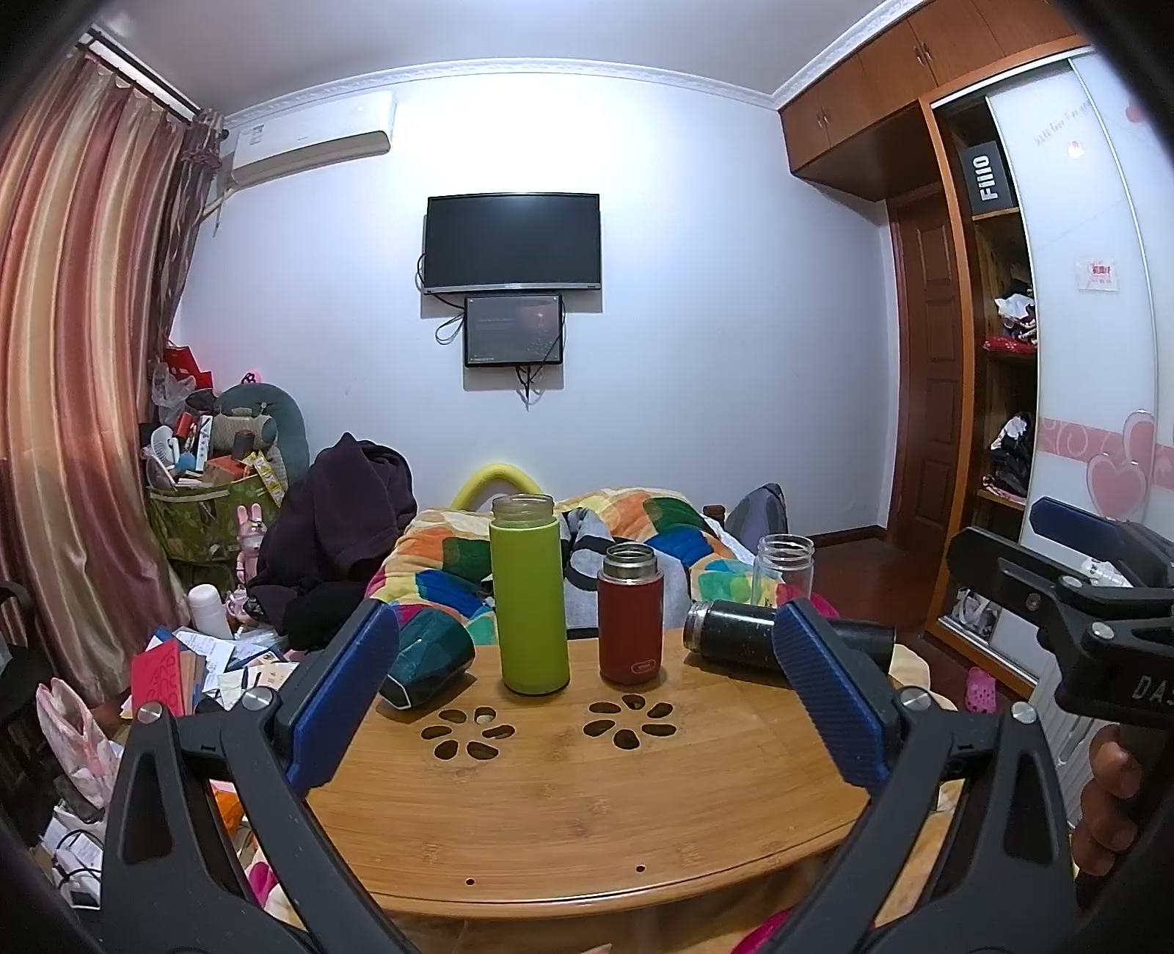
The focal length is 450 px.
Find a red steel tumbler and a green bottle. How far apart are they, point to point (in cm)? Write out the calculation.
Red steel tumbler: at (629, 577), depth ~ 38.5 cm
Green bottle: at (523, 531), depth ~ 36.1 cm
Difference in the image plane ~ 9.9 cm
Depth difference = 38.5 - 36.1 = 2.4 cm
Straight-line distance = sqrt(difference in the image plane**2 + depth difference**2) = sqrt(9.9**2 + 2.4**2) = 10.2 cm
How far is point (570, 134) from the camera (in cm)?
163.3
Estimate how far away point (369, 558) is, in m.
0.897
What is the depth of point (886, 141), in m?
1.231
